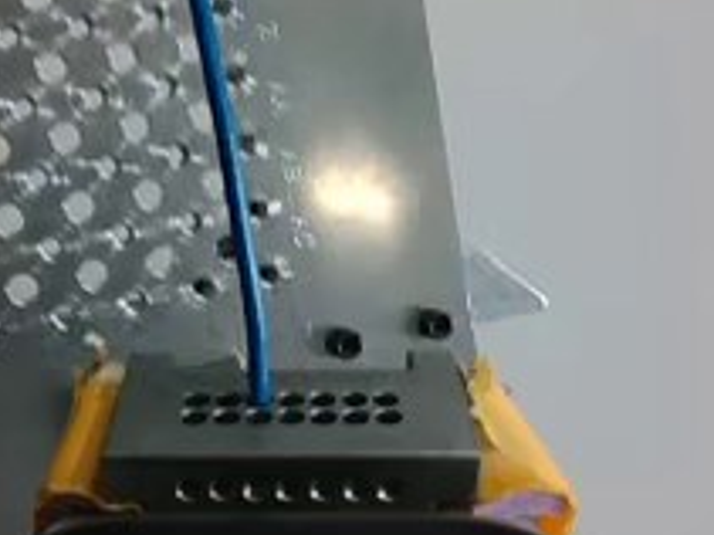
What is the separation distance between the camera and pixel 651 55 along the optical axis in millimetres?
362

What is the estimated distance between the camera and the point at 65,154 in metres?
0.279

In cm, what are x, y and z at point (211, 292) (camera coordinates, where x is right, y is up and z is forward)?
(-4.3, -0.7, 29.6)

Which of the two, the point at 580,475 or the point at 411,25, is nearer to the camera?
the point at 411,25

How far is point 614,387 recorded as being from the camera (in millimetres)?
373

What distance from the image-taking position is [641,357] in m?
0.375

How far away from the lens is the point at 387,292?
311 mm

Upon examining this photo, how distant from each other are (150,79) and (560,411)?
18.6 centimetres

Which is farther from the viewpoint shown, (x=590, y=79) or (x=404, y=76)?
(x=590, y=79)

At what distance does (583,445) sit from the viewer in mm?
373

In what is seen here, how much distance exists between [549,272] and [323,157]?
102 millimetres

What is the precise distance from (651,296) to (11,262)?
0.730 feet

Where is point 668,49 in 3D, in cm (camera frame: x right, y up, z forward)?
(10.7, 7.6, 36.4)

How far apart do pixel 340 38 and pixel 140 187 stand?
2.88 inches

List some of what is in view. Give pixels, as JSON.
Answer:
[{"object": "blue cable", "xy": [225, 133]}, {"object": "connector", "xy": [292, 435]}]

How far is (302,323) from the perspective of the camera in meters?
0.304

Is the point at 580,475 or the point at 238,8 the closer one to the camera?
the point at 238,8

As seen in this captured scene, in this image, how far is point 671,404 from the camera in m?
0.382
